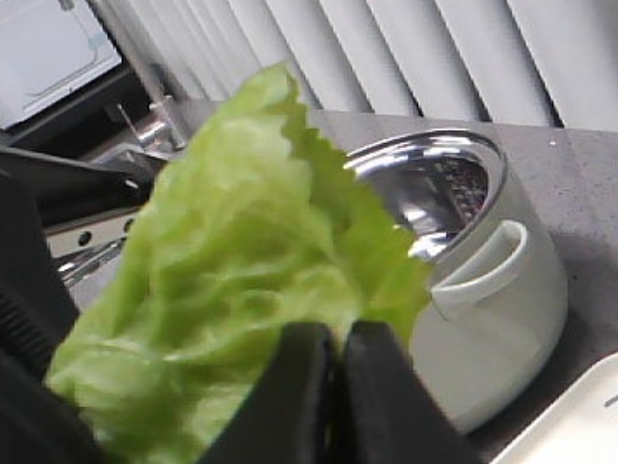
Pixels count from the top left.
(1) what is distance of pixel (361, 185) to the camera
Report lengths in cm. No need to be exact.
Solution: 14 centimeters.
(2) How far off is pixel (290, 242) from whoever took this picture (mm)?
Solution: 130 millimeters.
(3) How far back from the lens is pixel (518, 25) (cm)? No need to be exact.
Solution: 85 centimeters.
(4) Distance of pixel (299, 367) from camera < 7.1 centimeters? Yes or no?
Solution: No.
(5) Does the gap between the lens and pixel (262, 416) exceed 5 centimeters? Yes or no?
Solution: Yes.
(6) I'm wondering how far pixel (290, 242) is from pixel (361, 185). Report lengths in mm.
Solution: 16 millimeters.
